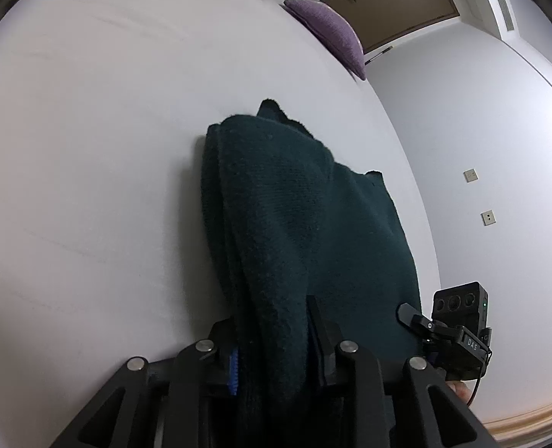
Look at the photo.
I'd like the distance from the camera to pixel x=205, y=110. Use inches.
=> Approximately 5.6 inches.
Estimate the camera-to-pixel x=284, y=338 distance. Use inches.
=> Approximately 3.1 inches.
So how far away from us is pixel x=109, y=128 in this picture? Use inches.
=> Approximately 3.5 inches.
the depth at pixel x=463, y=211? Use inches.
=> Approximately 45.8 inches.
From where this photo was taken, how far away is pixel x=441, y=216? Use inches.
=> Approximately 50.0 inches.
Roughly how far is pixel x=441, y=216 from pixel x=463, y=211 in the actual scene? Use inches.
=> Approximately 6.6 inches.
